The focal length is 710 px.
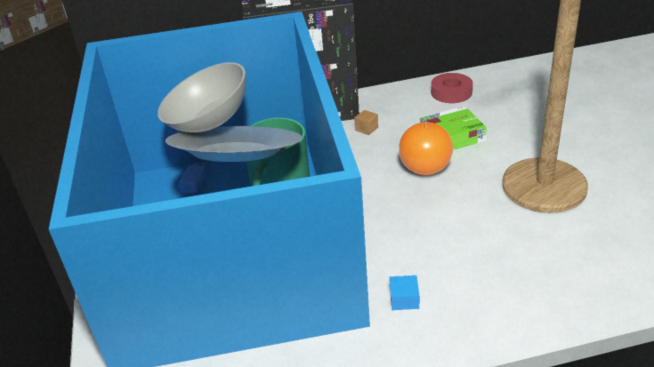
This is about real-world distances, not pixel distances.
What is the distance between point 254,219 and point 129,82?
414 millimetres

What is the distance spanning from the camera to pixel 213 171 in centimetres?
109.3

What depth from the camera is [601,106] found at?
1.158 metres

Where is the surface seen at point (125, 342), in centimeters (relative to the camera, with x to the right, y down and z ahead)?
(-21.9, 17.4, 77.5)

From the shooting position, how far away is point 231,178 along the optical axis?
107.5cm

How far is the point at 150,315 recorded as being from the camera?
0.757 m

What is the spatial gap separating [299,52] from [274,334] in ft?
1.317

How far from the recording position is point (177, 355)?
0.802m

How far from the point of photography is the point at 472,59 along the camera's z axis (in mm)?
1607

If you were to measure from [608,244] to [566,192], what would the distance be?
3.87 inches

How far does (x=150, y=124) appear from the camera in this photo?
1.060m

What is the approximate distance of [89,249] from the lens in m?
0.690

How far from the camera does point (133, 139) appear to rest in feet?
3.511

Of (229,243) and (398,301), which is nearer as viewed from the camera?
(229,243)

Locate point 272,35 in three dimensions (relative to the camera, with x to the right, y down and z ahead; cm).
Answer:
(-7.7, -21.0, 100.9)

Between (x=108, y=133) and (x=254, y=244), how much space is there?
34.0 cm

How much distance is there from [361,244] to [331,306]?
93mm

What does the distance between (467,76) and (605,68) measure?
0.247 metres

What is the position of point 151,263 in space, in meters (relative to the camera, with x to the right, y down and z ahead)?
(-0.176, 0.080, 0.714)
